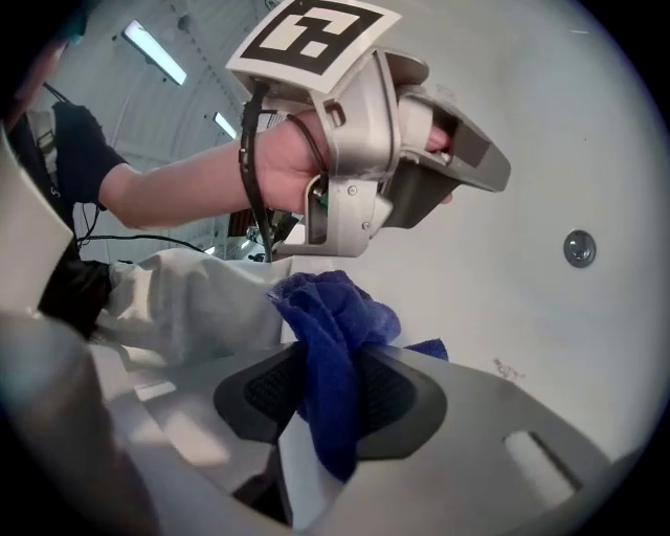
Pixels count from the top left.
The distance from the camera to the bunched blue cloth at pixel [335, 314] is 3.0 in.
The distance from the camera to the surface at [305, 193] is 4.4 in.
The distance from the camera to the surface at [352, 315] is 3.0 in.
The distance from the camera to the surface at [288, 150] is 3.8 in.
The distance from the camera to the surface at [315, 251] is 4.7 in.
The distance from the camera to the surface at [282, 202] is 4.8 in.
